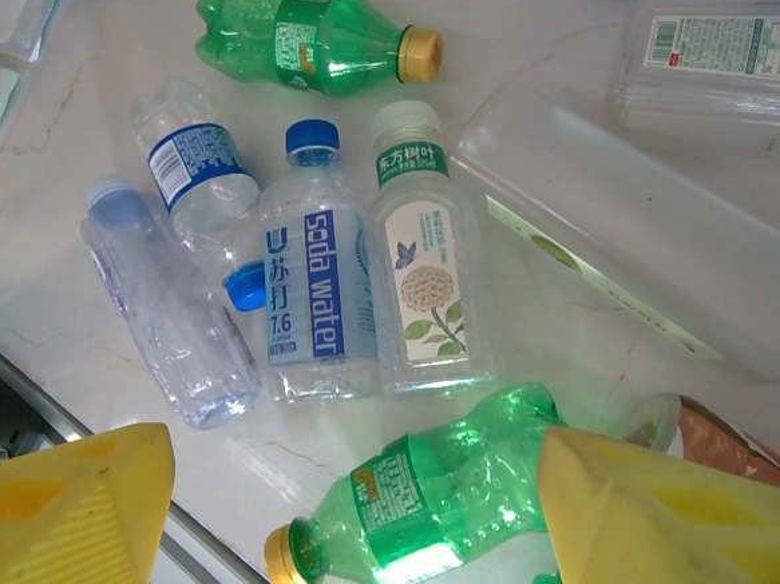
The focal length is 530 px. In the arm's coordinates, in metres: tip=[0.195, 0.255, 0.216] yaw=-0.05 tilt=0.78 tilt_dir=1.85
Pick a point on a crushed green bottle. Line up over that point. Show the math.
Crushed green bottle: pixel (460, 477)
Going straight down, the gripper lands at: (460, 423)
Gap right in the picture: about 0.000 m
Gap up in the picture: about -0.022 m
Picture right, in the arm's axes = (cos(yaw), sin(yaw)) = (cos(-0.05), sin(-0.05)) = (0.999, -0.050)
Picture up, in the arm's axes = (-sin(yaw), cos(yaw)) = (0.050, 0.999)
Move = gap right * picture right + gap up * picture up = 0.000 * (0.999, -0.050) + (-0.022) * (0.050, 0.999) = (-0.001, -0.022) m
New position = tip + move = (0.195, 0.255) + (-0.001, -0.022) = (0.194, 0.233) m
Distance to move = sqrt((-0.001)^2 + (-0.022)^2) = 0.022 m
Lined up before moving (within 0.02 m)? 0.022 >= 0.02, so no
